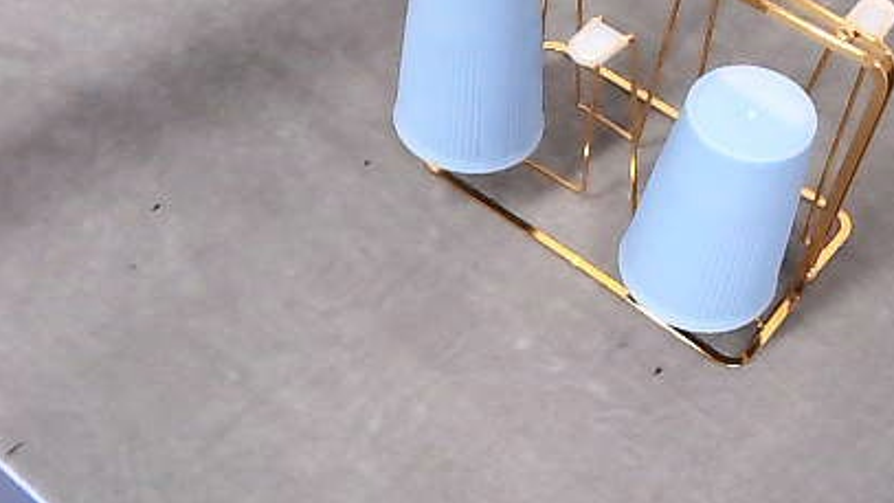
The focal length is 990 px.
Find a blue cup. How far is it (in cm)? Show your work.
Position in the image: (466, 115)
Opposite edges: (403, 40), (541, 40)
Span in the image = 541 - 403 = 138 px
Actual span: about 6.6 cm
Distance from the camera = focal length * actual span / span in the image = 990 * 6.6 / 138 = 47.3 cm
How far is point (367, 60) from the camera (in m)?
0.617
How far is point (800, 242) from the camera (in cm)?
55.6
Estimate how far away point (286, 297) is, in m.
0.538
